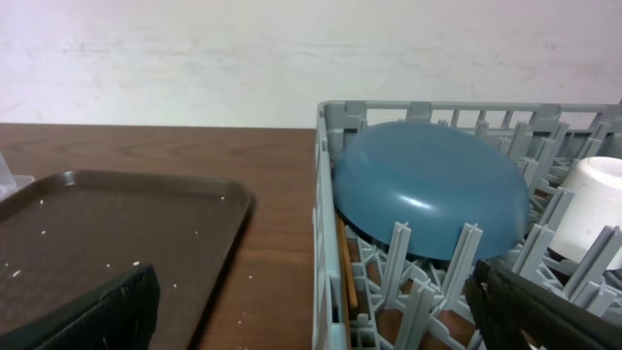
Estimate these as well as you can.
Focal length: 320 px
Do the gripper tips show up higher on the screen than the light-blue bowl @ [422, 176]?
No.
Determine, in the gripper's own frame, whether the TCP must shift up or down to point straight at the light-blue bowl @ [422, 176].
Go down.
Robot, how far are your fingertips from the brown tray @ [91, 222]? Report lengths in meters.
The fingertips are 0.37 meters from the brown tray.
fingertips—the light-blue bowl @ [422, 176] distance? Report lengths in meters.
Estimated at 0.21 meters.
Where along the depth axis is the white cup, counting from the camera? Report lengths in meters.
Approximately 0.27 meters.
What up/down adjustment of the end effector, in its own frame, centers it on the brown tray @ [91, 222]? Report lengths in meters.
It's 0.13 meters down.
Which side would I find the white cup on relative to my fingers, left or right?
Right, no doubt.
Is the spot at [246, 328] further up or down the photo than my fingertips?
The spot at [246, 328] is further down in the photo.
